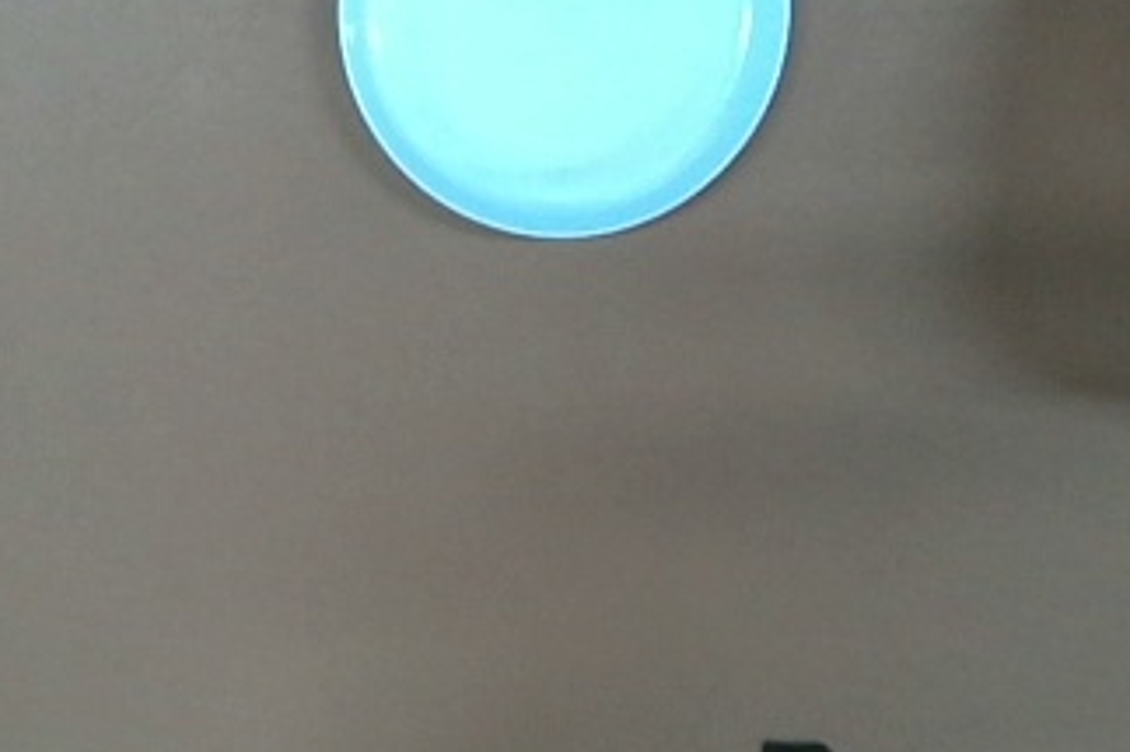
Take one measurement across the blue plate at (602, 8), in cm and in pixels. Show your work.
Physical span ≈ 18.6 cm
Edge pixels: (341, 8), (788, 8)
Apparent span = 788 - 341 = 447 px
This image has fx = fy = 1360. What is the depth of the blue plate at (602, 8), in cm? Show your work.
Depth = focal length * physical span / apparent span = 1360 * 18.6 / 447 = 56.6 cm
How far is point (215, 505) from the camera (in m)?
0.610
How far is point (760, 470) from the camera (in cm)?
60.9
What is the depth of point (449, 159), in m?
0.578
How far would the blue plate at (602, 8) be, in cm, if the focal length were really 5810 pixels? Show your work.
Depth = focal length * physical span / apparent span = 5810 * 18.6 / 447 = 241.8 cm
